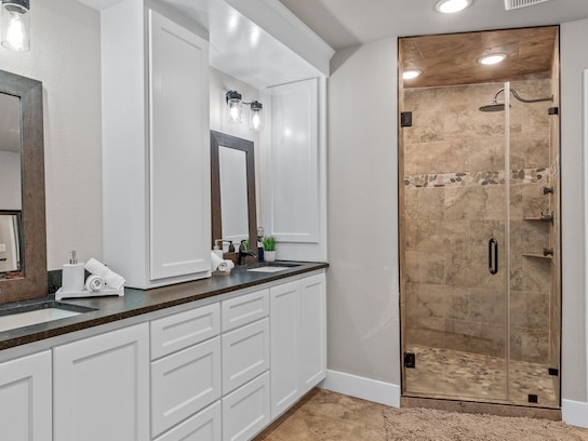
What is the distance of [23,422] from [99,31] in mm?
1806

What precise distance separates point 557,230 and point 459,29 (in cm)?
145

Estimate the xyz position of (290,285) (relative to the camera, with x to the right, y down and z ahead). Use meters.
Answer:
(-0.03, 0.41, 2.70)

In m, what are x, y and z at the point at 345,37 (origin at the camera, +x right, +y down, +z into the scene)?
(0.35, -1.26, 2.98)

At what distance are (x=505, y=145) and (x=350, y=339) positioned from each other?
5.93ft

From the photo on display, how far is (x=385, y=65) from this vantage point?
304 centimetres

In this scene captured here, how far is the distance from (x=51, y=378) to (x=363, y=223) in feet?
7.41

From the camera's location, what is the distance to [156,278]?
2054mm

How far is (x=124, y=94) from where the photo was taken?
2065 millimetres

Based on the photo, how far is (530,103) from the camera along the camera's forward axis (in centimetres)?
341

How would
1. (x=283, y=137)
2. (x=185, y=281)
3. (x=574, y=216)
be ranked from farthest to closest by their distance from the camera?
(x=283, y=137), (x=574, y=216), (x=185, y=281)

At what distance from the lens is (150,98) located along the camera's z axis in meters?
2.03

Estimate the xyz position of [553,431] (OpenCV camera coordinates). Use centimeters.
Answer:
(155, 126, 265)

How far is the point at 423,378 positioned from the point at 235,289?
75.7 inches

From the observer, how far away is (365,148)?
10.2 ft

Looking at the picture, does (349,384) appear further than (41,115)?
Yes

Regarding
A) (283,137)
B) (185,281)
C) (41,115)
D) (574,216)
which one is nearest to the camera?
(41,115)

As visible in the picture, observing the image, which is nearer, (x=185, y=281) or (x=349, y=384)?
(x=185, y=281)

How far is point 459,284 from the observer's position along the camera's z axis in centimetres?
398

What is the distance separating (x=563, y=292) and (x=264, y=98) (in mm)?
2511

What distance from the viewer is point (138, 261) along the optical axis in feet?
6.64

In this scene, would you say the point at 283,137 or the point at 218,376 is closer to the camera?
the point at 218,376

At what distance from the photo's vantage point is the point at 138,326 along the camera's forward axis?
163 centimetres
